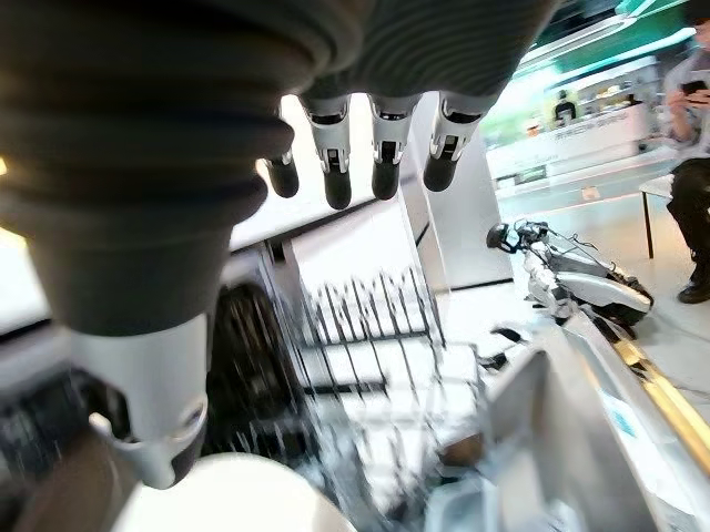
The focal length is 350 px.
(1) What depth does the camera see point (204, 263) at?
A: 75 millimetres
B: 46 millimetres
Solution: A
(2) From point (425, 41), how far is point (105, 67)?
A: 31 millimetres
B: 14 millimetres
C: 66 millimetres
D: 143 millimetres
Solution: C
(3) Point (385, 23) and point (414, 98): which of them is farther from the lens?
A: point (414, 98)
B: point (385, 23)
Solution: A
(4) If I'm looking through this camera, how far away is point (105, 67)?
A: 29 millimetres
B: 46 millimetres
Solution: B
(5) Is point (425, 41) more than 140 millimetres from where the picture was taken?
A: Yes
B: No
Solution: B
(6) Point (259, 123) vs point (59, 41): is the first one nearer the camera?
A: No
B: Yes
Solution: A
